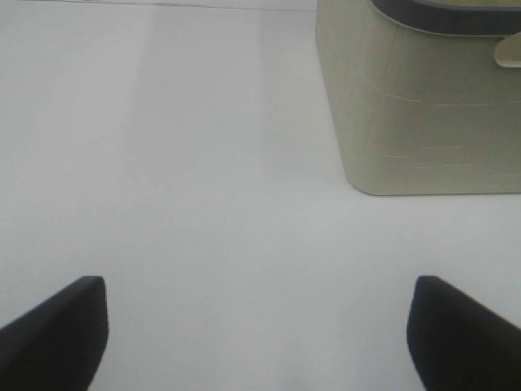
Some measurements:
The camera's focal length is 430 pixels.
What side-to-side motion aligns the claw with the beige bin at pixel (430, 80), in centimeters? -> It's 13.5cm to the right.
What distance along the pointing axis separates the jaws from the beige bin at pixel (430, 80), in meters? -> 0.235m in the pointing direction.
